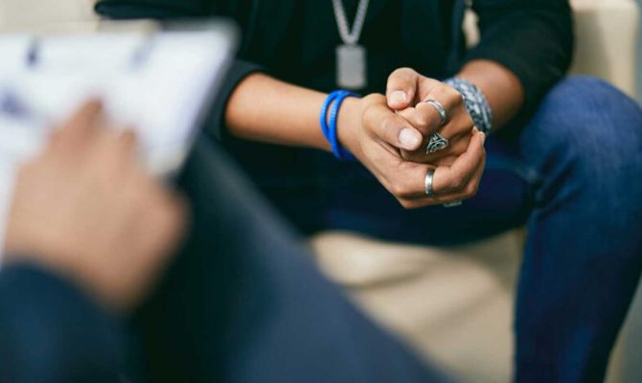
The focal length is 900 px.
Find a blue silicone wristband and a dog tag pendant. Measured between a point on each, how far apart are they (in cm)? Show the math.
Blue silicone wristband: at (332, 122), depth ≈ 88.5 cm
Dog tag pendant: at (351, 66), depth ≈ 97.0 cm
Difference across the image ≈ 7.0 cm
Depth difference = 97.0 - 88.5 = 8.5 cm
Total distance = sqrt(difference across the image^2 + depth difference^2) = sqrt(7.0^2 + 8.5^2) = 11.0 cm
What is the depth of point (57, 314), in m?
0.62
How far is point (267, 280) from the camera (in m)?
0.75
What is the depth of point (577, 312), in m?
1.05
